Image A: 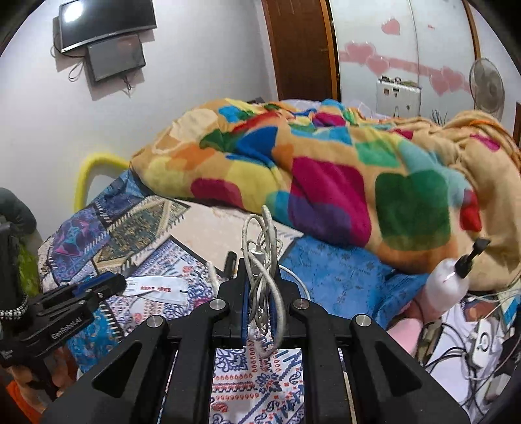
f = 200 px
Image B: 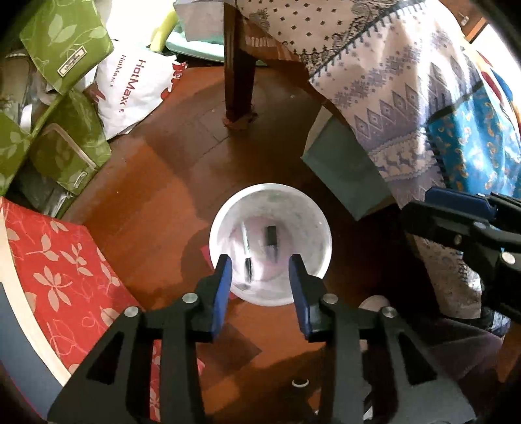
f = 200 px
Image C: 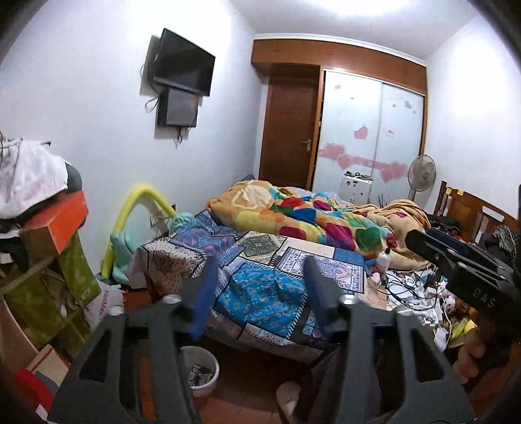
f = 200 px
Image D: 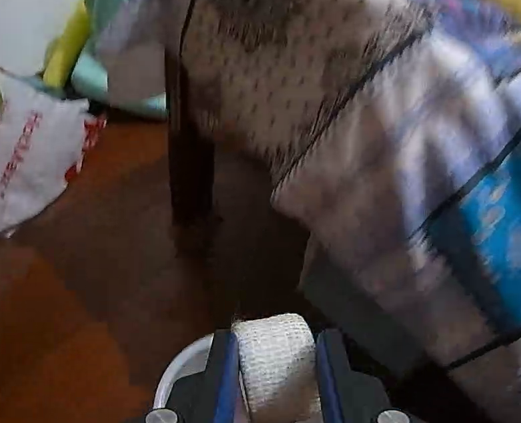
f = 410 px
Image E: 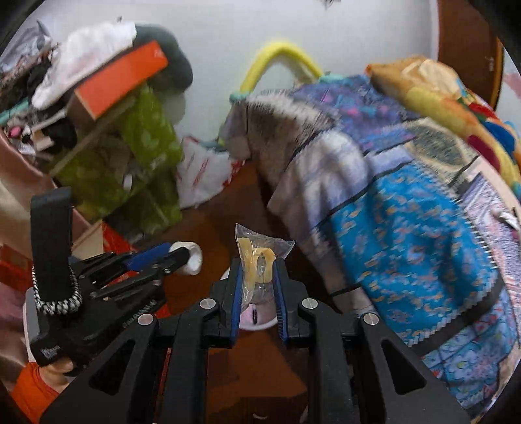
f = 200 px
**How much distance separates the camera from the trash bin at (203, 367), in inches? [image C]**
About 24.3 in.

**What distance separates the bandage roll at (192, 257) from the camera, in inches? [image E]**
Its depth is about 8.1 in.

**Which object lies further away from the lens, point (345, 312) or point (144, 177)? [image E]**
My answer is point (144, 177).

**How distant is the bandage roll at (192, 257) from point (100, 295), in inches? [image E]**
Around 4.4 in.

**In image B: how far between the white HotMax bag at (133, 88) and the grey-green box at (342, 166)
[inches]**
Straight line: 24.4 in.

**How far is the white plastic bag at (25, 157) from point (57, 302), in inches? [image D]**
That's roughly 10.3 in.

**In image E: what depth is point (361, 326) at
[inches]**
Point (361, 326) sits about 2.4 in away.

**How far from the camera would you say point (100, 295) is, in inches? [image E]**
It's 4.1 in away.

